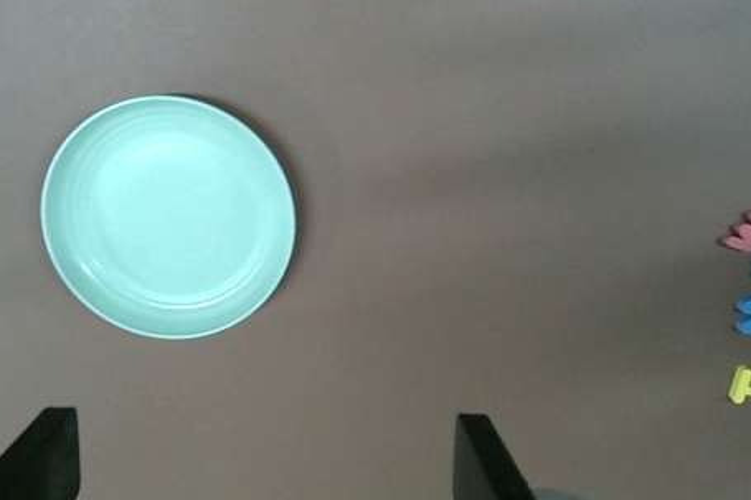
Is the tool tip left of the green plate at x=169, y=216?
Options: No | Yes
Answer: No
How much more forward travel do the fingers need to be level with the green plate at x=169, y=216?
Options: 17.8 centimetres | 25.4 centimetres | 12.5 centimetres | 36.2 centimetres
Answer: 36.2 centimetres
